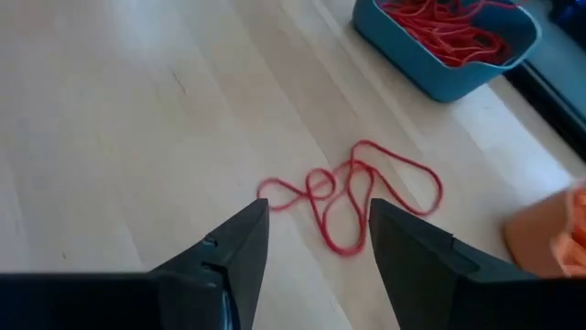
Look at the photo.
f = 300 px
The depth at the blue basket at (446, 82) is 26 centimeters.
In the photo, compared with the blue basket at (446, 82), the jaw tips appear lower.
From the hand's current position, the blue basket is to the right.
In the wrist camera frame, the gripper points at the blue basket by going up.
